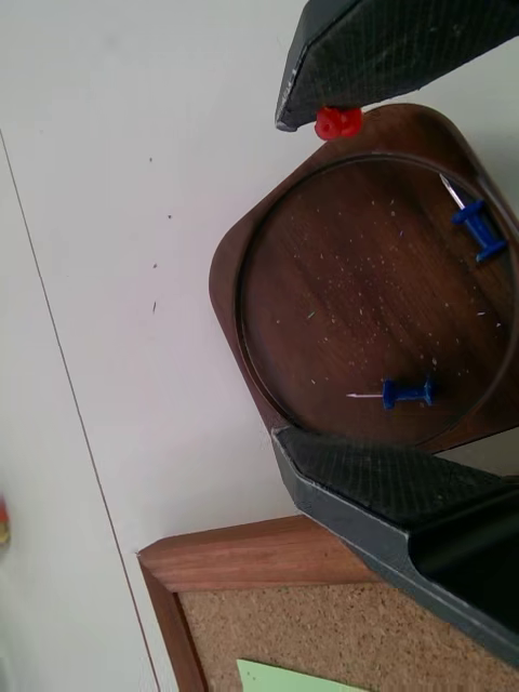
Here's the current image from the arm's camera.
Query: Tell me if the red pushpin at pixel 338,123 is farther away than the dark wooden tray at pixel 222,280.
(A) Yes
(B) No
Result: (B) No
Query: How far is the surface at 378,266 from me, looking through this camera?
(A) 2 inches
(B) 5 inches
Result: (B) 5 inches
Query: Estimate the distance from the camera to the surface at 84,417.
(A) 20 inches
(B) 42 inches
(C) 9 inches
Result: (C) 9 inches
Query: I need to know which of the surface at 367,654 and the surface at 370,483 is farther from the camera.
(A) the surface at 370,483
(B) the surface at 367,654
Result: (B) the surface at 367,654
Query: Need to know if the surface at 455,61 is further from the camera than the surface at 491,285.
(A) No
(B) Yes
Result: (A) No
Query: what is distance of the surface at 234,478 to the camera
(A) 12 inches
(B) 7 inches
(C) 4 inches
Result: (B) 7 inches
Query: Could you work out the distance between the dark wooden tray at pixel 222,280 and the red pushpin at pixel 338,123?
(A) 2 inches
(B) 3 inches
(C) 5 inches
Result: (B) 3 inches
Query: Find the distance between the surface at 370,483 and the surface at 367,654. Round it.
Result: 4 inches.
